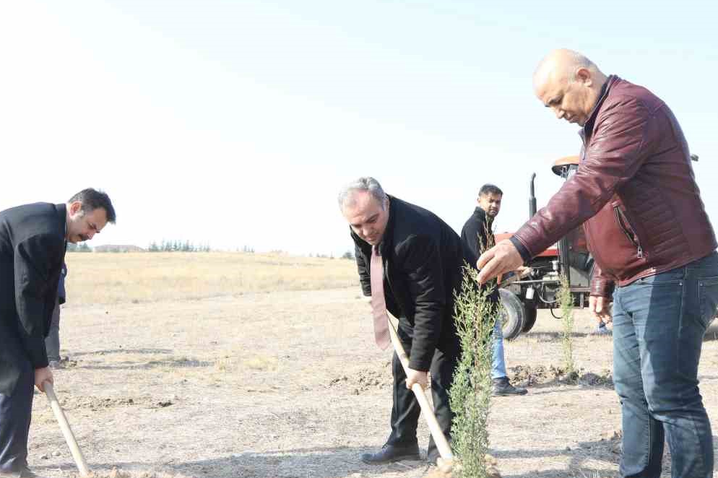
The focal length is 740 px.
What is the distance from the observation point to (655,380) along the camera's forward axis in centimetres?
346

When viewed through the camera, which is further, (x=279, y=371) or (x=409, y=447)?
(x=279, y=371)

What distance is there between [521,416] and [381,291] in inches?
106

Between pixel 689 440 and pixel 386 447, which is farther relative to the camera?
pixel 386 447

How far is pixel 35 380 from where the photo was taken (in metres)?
4.62

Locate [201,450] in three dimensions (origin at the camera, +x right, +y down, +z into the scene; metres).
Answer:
(-1.27, 1.71, 5.83)

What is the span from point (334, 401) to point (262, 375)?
7.89 feet

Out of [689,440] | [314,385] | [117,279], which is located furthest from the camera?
[117,279]

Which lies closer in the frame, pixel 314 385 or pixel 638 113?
pixel 638 113

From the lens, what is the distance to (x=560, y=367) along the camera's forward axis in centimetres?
956

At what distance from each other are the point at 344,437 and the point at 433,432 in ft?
6.65

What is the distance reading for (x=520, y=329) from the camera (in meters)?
11.9

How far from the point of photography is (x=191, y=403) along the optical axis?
7913 millimetres

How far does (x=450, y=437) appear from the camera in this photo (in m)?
5.13

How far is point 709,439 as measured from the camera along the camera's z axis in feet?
11.4

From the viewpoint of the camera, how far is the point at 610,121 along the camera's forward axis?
345 cm

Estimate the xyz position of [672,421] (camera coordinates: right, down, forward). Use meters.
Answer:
(1.44, 0.84, 3.47)

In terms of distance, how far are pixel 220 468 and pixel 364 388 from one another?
11.8 feet

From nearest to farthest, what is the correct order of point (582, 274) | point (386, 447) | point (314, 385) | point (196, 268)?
1. point (386, 447)
2. point (314, 385)
3. point (582, 274)
4. point (196, 268)

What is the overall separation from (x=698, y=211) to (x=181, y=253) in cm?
6146

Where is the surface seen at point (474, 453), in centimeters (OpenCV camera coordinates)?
(50, 94, 323)

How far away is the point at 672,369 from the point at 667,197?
2.56 ft

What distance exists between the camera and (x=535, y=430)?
6356 mm
